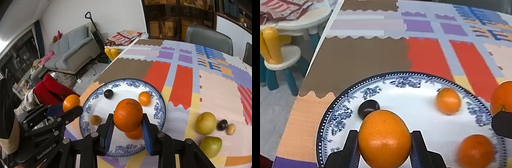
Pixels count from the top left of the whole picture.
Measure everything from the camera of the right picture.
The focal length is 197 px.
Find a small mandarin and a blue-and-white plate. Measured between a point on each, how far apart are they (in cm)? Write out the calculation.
Small mandarin: at (448, 100), depth ≈ 23.4 cm
Blue-and-white plate: at (335, 105), depth ≈ 23.4 cm
Offset across the image ≈ 13.8 cm
Depth offset = 23.4 - 23.4 = 0.0 cm
Total distance = sqrt(offset across the image^2 + depth offset^2) = sqrt(13.8^2 + 0.0^2) = 13.8 cm
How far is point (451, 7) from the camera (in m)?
0.568
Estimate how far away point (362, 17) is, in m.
0.465
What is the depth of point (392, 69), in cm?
31.5
